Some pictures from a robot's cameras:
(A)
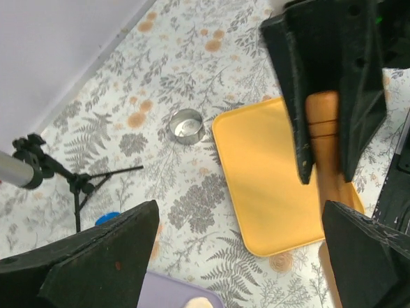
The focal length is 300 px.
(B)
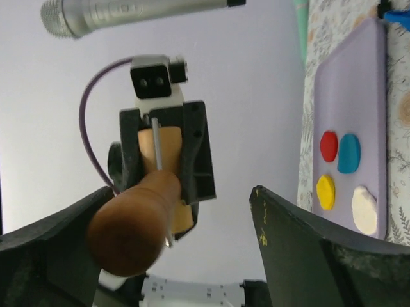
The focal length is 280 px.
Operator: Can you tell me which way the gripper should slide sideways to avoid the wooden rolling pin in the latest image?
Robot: right
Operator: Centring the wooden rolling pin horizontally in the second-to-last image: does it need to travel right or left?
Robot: left
